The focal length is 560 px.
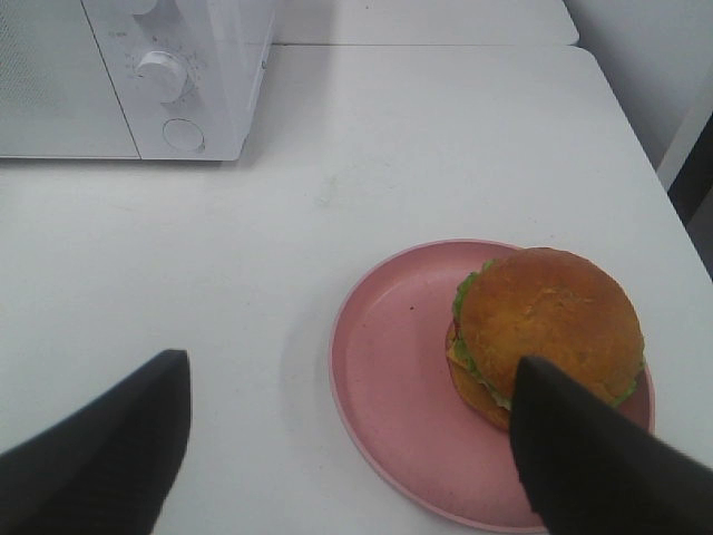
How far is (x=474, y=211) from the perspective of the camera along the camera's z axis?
0.494m

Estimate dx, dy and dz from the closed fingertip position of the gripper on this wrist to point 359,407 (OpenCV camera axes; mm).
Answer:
(1, 73, 243)

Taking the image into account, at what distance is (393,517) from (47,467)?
0.293 metres

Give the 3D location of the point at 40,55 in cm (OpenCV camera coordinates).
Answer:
(-25.1, -15.2, 44.6)

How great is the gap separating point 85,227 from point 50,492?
1.547 ft

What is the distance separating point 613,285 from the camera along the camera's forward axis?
0.316 m

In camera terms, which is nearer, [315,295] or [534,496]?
[534,496]

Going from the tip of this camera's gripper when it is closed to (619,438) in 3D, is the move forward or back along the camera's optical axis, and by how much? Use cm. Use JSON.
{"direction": "back", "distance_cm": 3.1}

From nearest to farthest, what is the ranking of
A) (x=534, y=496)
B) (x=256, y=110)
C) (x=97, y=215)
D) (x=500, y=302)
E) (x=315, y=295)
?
(x=534, y=496) → (x=500, y=302) → (x=315, y=295) → (x=97, y=215) → (x=256, y=110)

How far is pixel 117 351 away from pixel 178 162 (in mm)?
213

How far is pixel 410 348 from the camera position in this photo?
394mm

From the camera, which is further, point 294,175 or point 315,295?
point 294,175

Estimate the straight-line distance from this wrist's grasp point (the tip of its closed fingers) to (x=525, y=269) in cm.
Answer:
22.5

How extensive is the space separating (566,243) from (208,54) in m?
0.329

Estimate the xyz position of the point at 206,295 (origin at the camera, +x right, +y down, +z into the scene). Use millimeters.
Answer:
(-117, 38, 435)

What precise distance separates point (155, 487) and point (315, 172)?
449 mm

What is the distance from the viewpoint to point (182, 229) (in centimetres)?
48.4

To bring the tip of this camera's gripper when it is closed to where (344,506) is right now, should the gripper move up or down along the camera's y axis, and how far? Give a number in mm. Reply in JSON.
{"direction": "down", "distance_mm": 121}

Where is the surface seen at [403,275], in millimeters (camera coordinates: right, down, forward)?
(36, 22, 428)

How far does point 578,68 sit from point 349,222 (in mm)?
363

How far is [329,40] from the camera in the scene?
0.700 meters

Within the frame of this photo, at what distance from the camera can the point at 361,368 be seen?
15.07 inches

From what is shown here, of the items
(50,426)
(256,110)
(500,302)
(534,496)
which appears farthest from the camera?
(256,110)

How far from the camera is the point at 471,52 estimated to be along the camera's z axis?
675 mm

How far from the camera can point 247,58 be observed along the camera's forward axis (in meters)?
0.546

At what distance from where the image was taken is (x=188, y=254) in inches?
18.28
